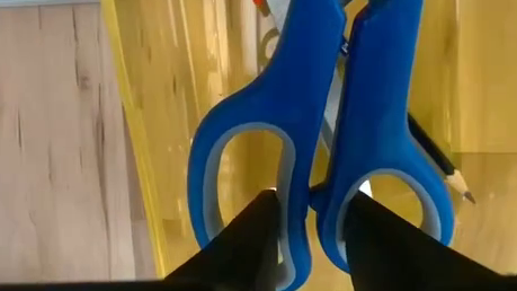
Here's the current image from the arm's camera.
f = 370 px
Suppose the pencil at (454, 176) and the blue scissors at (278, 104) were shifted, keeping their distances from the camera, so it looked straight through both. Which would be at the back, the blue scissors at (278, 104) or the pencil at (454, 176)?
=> the pencil
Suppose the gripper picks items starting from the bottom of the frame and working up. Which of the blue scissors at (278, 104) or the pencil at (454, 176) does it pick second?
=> the blue scissors
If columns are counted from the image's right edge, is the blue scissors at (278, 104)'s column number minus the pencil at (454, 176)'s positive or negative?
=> positive
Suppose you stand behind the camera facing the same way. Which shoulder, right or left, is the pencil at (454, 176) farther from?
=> left
